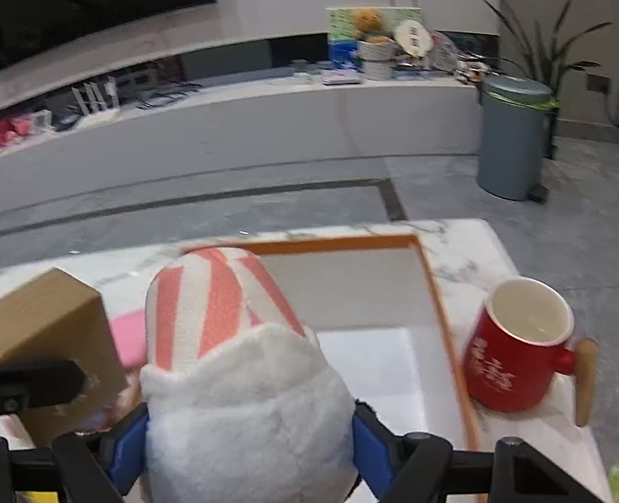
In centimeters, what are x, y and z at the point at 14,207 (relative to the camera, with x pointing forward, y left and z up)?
(178.0, 144.5, 27.1)

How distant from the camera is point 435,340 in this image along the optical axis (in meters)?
0.31

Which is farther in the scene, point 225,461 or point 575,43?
point 575,43

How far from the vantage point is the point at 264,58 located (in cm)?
175.5

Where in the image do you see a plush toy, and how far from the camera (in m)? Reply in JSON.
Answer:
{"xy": [243, 400], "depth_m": 0.103}

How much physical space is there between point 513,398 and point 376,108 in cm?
145.1

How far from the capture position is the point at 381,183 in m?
1.55

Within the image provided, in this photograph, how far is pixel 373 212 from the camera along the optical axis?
139.6 cm

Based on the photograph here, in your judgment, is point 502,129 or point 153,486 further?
point 502,129

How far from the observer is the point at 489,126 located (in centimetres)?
134.2

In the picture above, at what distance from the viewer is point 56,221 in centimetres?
161.8

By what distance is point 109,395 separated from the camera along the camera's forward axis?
16.1 centimetres

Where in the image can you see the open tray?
(438, 291)

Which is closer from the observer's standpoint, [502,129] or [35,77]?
[502,129]

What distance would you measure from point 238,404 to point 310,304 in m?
0.31

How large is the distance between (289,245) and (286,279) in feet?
0.11

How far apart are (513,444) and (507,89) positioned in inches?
55.31

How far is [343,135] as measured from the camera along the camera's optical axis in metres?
1.68

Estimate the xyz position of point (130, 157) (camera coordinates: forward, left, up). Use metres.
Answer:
(1.691, 0.743, 0.419)
